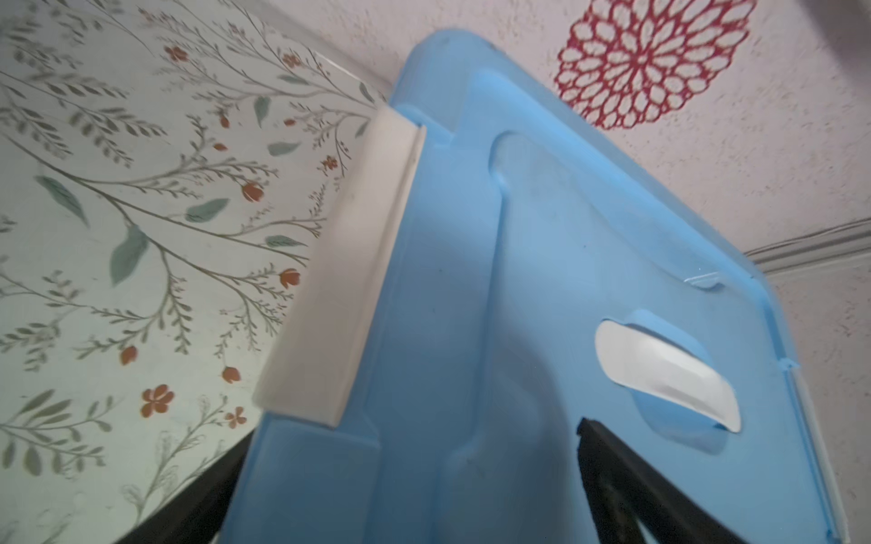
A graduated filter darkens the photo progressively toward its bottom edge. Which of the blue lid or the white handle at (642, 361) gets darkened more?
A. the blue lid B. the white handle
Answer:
B. the white handle
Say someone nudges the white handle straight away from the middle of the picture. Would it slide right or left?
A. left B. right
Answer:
B. right
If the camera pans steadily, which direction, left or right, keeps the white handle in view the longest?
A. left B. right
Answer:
B. right
